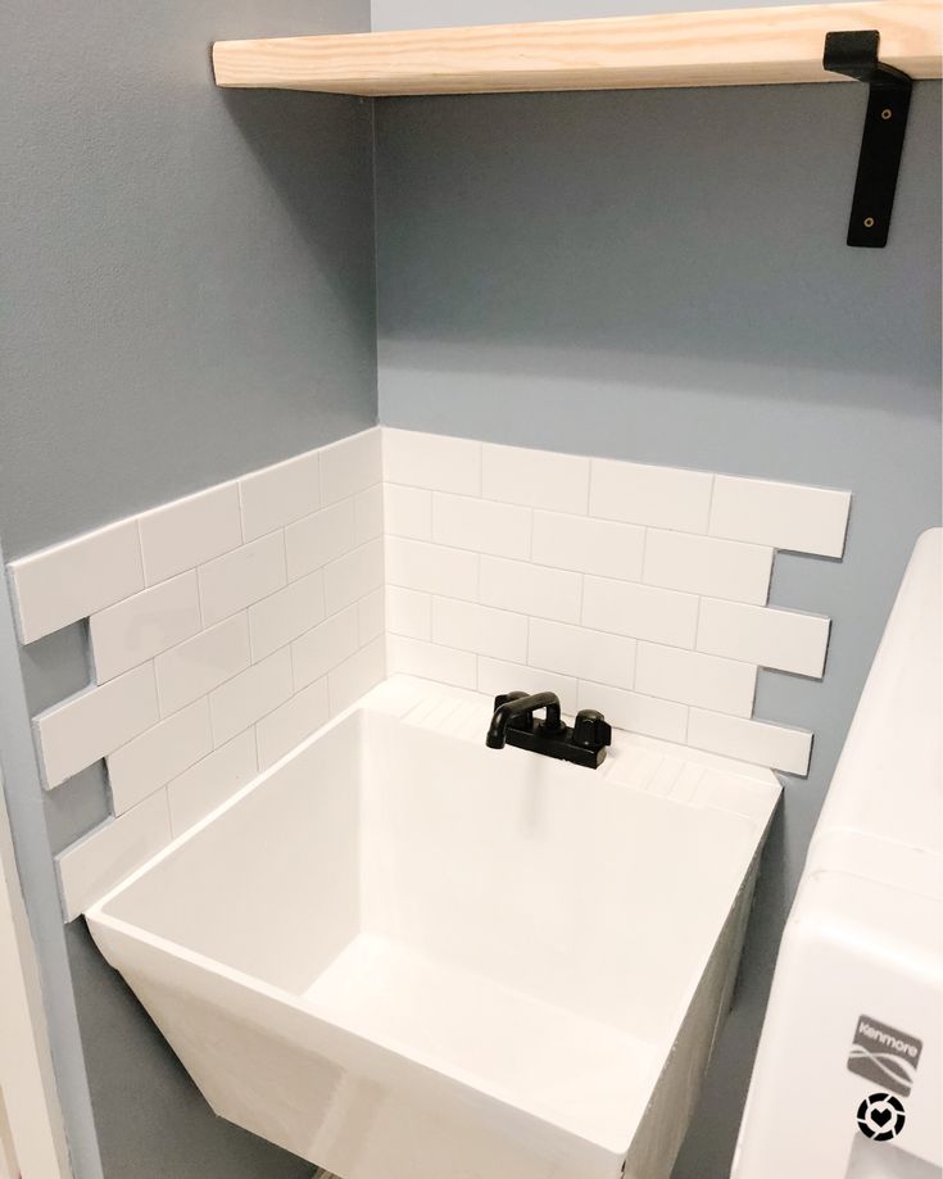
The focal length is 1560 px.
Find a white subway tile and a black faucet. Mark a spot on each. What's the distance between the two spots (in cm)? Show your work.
White subway tile: at (780, 515), depth ~ 171.8 cm
Black faucet: at (549, 729), depth ~ 185.4 cm
Gap across the image ~ 35.1 cm
Depth gap = 185.4 - 171.8 = 13.6 cm
Total distance = sqrt(gap across the image**2 + depth gap**2) = sqrt(35.1**2 + 13.6**2) = 37.6 cm
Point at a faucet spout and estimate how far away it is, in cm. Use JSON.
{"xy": [521, 711], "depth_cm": 177.8}
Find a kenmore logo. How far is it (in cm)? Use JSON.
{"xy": [884, 1055], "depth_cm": 104.2}
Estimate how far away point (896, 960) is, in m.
1.036
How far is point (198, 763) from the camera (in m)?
1.715
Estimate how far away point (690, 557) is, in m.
1.786
